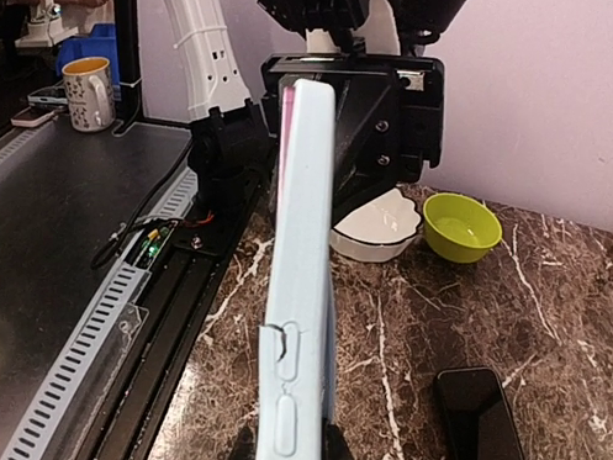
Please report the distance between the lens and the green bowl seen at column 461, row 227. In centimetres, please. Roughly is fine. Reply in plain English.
The camera sees the green bowl seen at column 461, row 227 at a depth of 57 cm.
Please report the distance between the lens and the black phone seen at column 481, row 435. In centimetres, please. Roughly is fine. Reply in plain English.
The camera sees the black phone seen at column 481, row 435 at a depth of 35 cm.
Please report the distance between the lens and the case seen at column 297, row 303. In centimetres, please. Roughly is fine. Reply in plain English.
The camera sees the case seen at column 297, row 303 at a depth of 8 cm.
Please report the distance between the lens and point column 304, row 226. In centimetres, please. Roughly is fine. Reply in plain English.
The camera sees point column 304, row 226 at a depth of 9 cm.
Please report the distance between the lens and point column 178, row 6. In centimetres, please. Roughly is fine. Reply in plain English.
The camera sees point column 178, row 6 at a depth of 41 cm.
